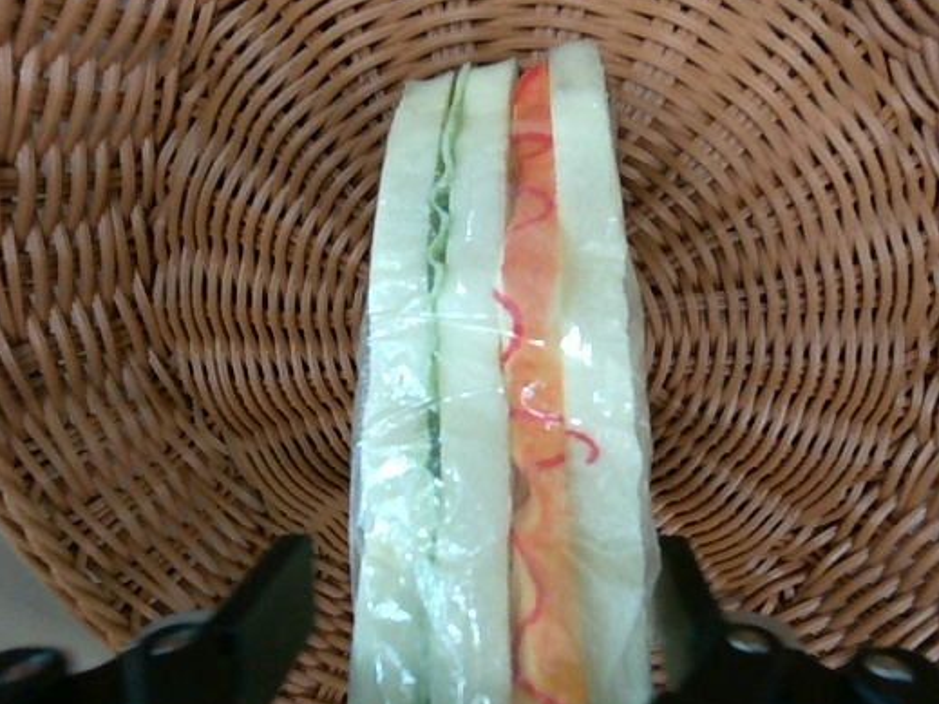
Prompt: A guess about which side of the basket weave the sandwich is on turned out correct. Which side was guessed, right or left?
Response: left

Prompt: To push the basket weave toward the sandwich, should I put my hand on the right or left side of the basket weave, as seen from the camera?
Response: right

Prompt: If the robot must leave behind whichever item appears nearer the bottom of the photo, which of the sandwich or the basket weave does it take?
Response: the basket weave

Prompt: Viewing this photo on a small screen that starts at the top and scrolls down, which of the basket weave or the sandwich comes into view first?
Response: the basket weave

